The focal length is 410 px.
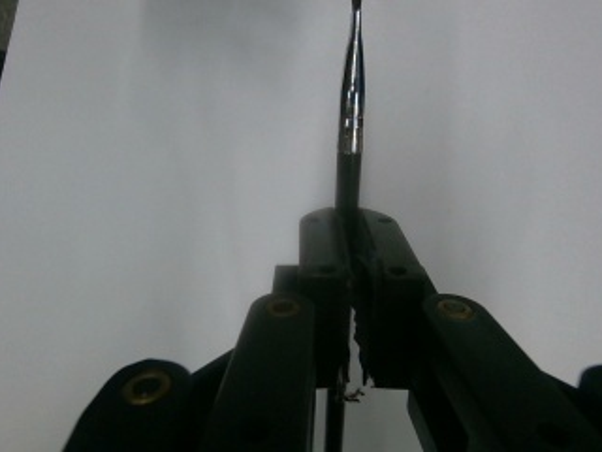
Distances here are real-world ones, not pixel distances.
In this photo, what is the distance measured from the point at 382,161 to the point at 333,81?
0.047m

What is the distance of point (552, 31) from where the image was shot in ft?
0.754

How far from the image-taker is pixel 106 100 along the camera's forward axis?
7.28 inches

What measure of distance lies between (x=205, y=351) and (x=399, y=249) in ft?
0.405

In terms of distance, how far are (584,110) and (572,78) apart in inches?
0.76

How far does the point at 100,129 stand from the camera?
18.3 cm

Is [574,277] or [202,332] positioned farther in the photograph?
[574,277]

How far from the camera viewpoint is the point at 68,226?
17.5cm

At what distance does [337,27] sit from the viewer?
20.9 cm

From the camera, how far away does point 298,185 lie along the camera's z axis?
19.4 centimetres

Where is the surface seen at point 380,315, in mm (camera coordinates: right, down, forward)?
(14, 16, 73)

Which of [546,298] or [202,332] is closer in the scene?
[202,332]

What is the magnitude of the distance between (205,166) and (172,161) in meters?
0.015

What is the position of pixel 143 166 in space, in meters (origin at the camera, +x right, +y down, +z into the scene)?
(-0.070, -0.027, 0.184)

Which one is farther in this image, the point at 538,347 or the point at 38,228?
the point at 538,347

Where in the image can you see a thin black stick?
(350,104)

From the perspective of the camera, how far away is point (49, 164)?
17.7 cm

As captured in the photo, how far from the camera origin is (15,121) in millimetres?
178
